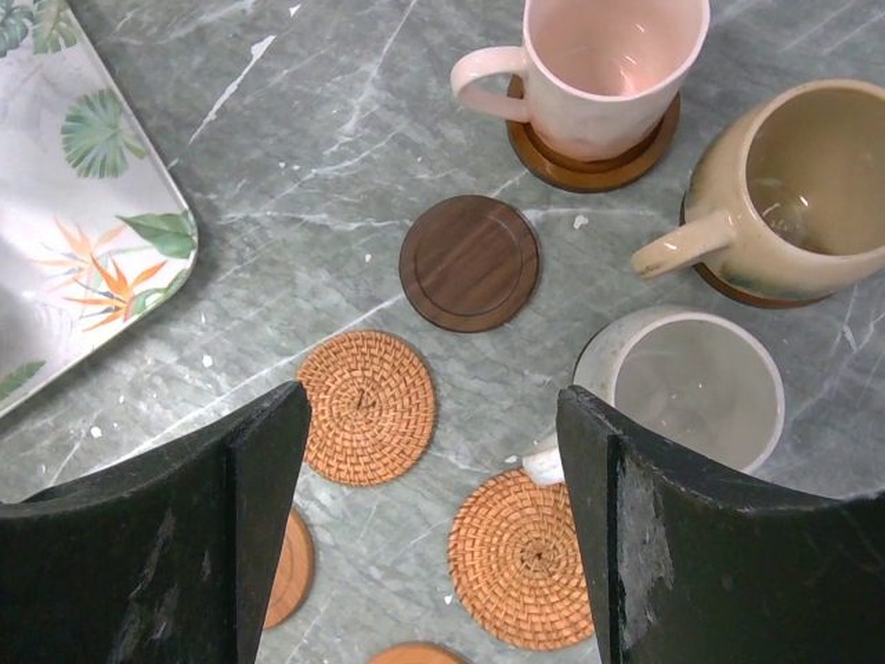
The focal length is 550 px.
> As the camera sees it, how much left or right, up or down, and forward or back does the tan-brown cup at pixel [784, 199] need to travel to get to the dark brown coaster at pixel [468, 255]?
7.3 in to the left, then 1.1 in down, then 1.3 in forward
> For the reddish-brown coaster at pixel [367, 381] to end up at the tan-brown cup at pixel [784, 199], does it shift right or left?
right
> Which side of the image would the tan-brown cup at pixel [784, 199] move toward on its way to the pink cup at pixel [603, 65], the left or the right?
left
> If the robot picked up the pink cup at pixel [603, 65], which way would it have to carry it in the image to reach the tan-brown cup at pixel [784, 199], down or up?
down
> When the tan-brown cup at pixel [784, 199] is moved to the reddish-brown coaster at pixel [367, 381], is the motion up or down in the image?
down
